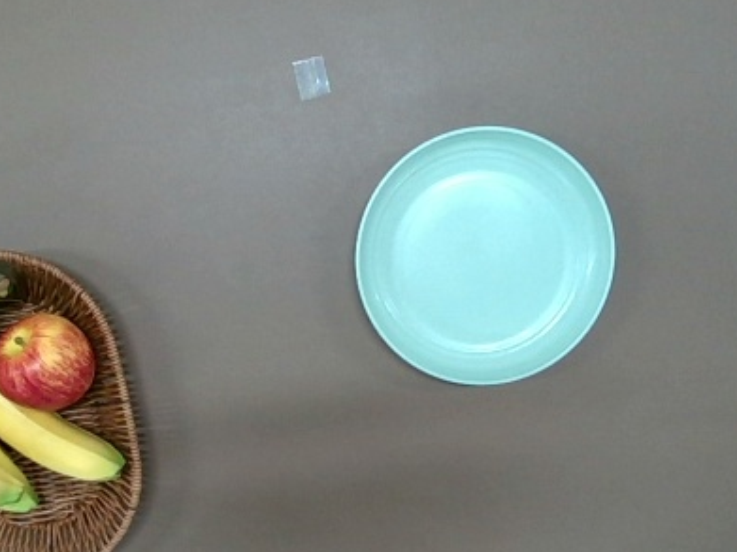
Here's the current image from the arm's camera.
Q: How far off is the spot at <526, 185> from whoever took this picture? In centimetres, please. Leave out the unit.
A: 58.9
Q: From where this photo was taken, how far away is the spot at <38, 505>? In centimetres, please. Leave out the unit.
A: 58.1
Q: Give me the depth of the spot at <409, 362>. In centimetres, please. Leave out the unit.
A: 57.6
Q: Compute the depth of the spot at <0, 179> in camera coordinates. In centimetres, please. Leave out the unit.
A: 56.9
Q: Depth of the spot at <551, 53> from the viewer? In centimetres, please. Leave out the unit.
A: 58.8
